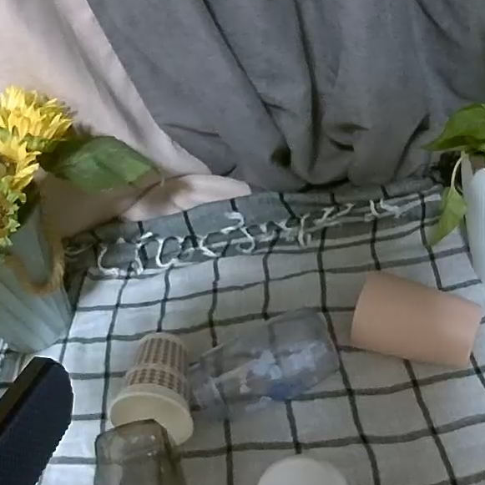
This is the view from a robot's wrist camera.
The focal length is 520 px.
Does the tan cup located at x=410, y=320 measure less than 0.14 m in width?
yes
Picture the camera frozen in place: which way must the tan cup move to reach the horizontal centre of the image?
left
